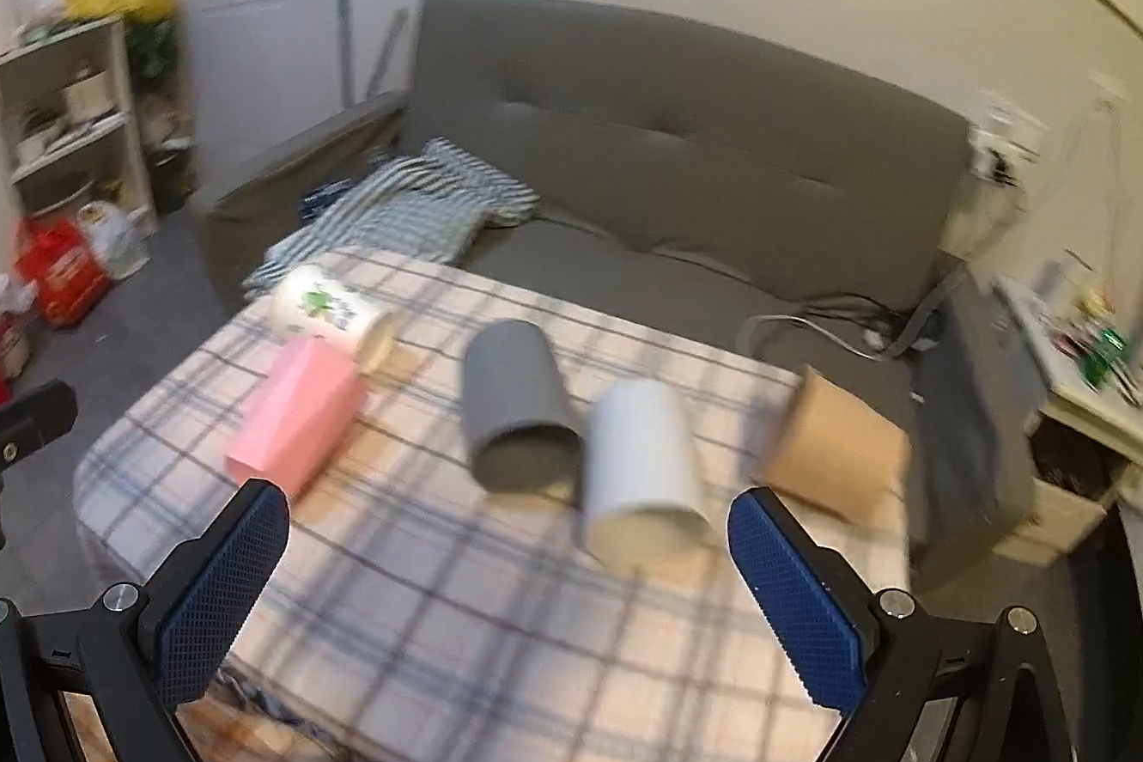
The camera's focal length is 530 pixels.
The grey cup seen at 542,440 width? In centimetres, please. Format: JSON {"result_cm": 6}
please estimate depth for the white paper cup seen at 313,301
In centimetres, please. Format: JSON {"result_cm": 36}
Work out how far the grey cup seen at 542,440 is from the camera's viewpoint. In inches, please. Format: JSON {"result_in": 13}
